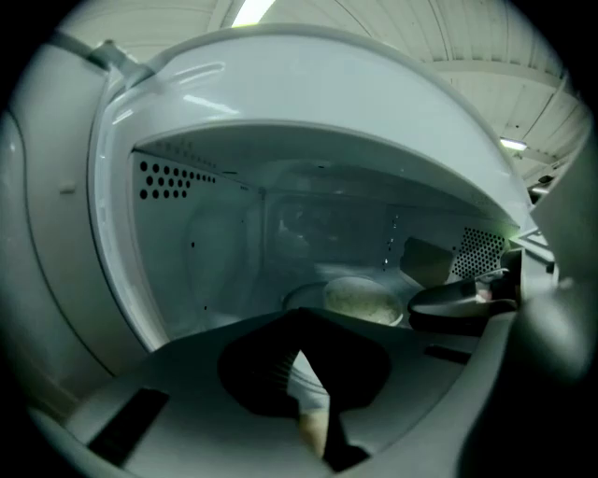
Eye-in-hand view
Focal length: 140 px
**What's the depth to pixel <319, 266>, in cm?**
Around 32.2 cm

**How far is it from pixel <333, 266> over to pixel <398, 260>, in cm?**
Around 14.6 cm

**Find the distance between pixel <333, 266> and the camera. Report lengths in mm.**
Around 324 mm

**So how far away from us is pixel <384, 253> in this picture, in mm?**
Around 313 mm

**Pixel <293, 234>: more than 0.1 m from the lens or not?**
Yes

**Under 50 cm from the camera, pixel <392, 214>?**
Yes

